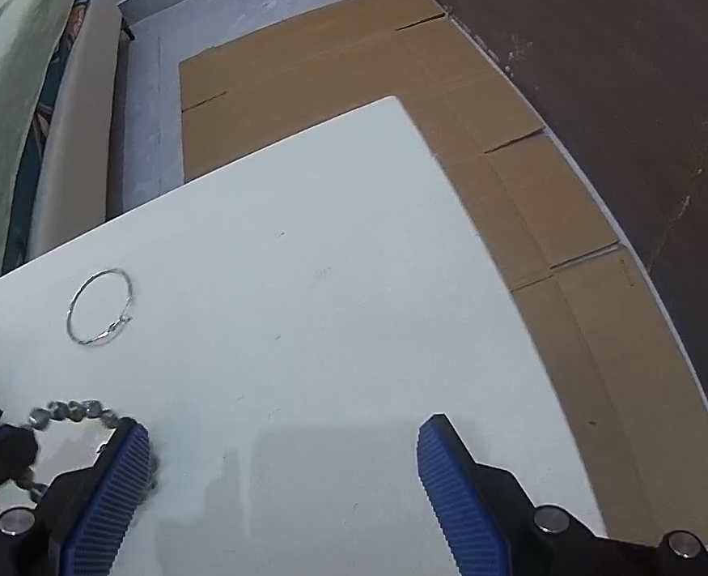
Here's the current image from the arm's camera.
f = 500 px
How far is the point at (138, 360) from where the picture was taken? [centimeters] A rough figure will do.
Approximately 25 centimeters.
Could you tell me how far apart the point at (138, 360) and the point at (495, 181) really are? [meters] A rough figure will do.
Around 0.69 meters, point to point.
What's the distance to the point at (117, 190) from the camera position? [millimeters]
981 millimeters.
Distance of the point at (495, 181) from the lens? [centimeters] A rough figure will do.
The point at (495, 181) sits about 80 centimeters away.
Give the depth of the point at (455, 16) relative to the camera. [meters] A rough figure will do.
About 1.01 meters from the camera.
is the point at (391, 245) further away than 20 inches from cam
no
